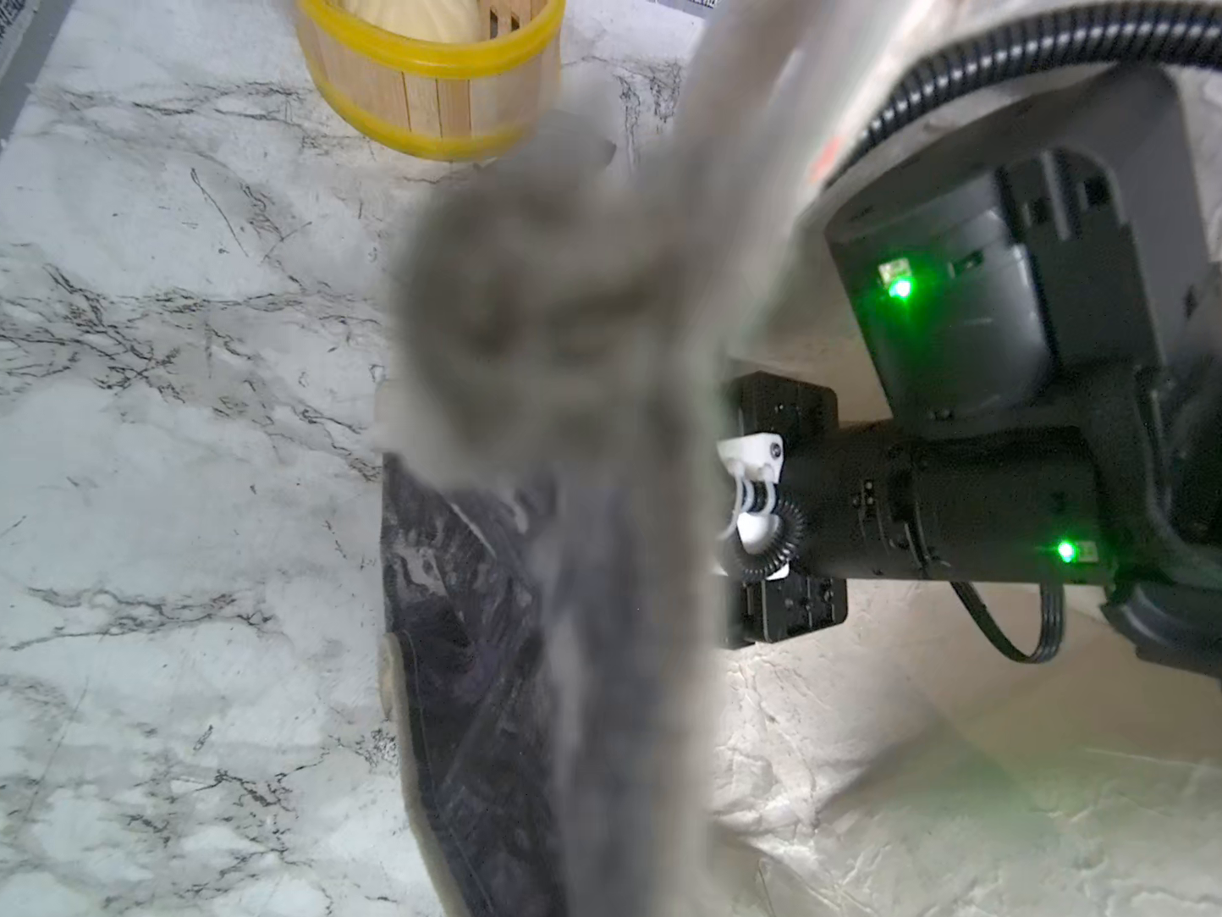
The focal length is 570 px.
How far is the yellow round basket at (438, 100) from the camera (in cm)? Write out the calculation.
Physical span ≈ 14.4 cm
Opposite edges: (314, 80), (558, 80)
Apparent span = 558 − 314 = 244 px
Distance = focal length × physical span / apparent span = 570 × 14.4 / 244 = 33.6 cm
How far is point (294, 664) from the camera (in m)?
0.267
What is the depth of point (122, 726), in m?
0.247
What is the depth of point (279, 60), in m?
0.349
